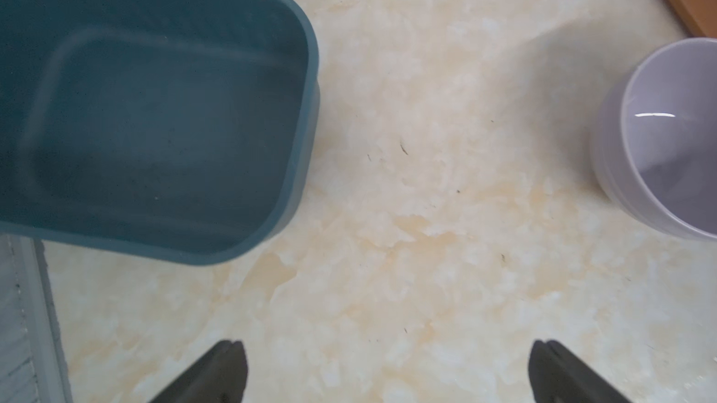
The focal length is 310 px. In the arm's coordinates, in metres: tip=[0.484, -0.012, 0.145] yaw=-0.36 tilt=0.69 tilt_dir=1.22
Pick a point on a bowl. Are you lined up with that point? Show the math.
Bowl: at (700, 133)
Going straight down, the gripper lands at: (380, 291)
Error right in the image ≈ 0.216 m
Error up in the image ≈ 0.098 m
Image right, in the arm's axes = (cos(yaw), sin(yaw)) = (cos(-0.36), sin(-0.36)) = (0.936, -0.352)
Image up, in the arm's axes = (-sin(yaw), cos(yaw)) = (0.352, 0.936)
Move = error right × image right + error up × image up = 0.216 × (0.936, -0.352) + 0.098 × (0.352, 0.936) = (0.237, 0.016) m
Target = tip + move = (0.484, -0.012) + (0.237, 0.016) = (0.721, 0.004) m
Length of the move = √(0.237² + 0.016²) = 0.238 m
Lined up (within 0.02 m)? 0.238 ≥ 0.02, so no
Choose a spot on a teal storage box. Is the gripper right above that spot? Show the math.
Teal storage box: at (123, 85)
Going straight down, the gripper lands at: (380, 291)
Error right in the image ≈ -0.208 m
Error up in the image ≈ 0.152 m
Image right, in the arm's axes = (cos(yaw), sin(yaw)) = (cos(-0.36), sin(-0.36)) = (0.936, -0.352)
Image up, in the arm's axes = (-sin(yaw), cos(yaw)) = (0.352, 0.936)
Move = error right × image right + error up × image up = -0.208 × (0.936, -0.352) + 0.152 × (0.352, 0.936) = (-0.141, 0.215) m
Target = tip + move = (0.484, -0.012) + (-0.141, 0.215) = (0.343, 0.203) m
Length of the move = √((-0.141)² + 0.215²) = 0.257 m
Lined up (within 0.02 m)? 0.257 ≥ 0.02, so no
